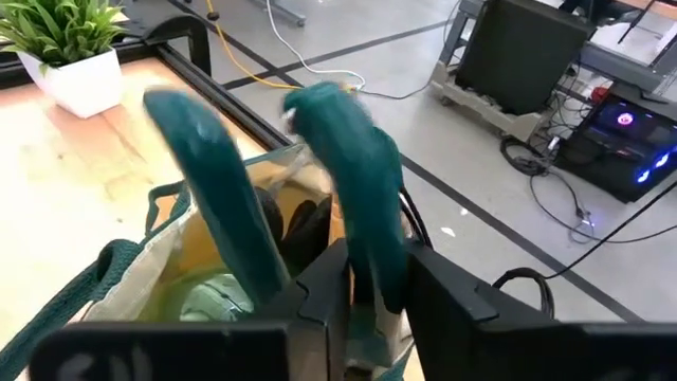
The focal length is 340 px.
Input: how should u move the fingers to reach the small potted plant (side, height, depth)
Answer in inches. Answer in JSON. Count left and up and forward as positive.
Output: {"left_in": 10.9, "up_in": 3.4, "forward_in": 10.2}
